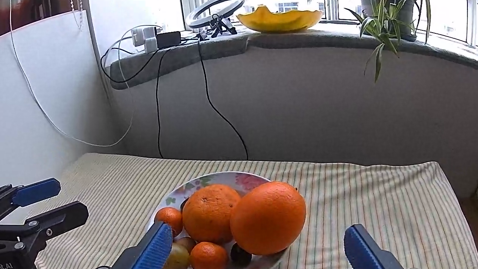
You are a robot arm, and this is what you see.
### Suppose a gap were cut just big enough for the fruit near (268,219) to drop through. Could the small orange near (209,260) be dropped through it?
Yes

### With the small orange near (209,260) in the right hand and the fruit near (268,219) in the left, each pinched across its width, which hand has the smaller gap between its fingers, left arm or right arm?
Right arm

